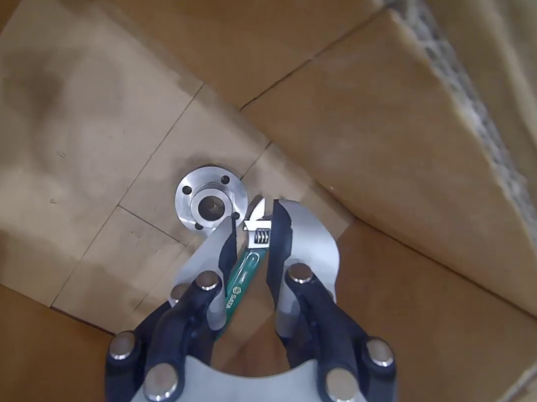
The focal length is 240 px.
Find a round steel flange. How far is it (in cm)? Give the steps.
Pixel: (211, 203)
Edges: (175, 209), (244, 188)
Size in pixels = √((244 − 175)² + (209 − 188)²) = 72 px
Actual size ≈ 5.4 cm
Distance from the camera = focal length × actual size / size in pixels = 240 × 5.4 / 72 = 18.0 cm
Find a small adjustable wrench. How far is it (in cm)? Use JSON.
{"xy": [245, 267], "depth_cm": 20.5}
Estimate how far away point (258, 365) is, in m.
0.218
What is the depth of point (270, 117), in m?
0.128
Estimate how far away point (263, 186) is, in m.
0.197
